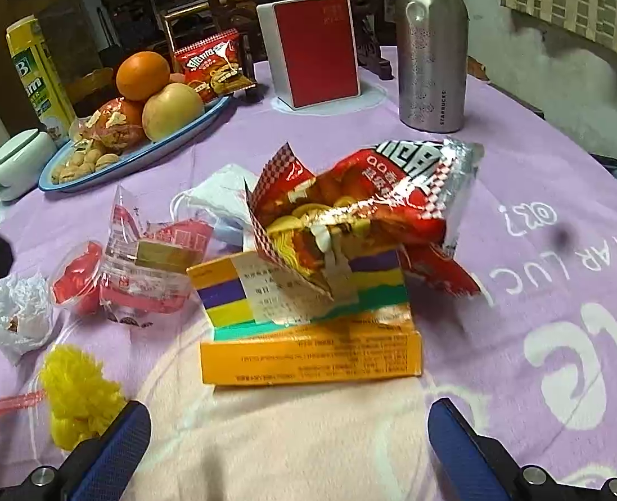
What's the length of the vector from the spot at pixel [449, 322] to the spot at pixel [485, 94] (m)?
0.389 m

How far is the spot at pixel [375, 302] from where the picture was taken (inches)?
6.5 in

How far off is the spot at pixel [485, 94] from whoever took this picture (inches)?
15.9 in

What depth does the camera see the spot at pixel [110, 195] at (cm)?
33.2 cm

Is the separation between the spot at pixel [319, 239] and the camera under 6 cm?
No

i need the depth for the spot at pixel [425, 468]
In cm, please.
11.9 cm

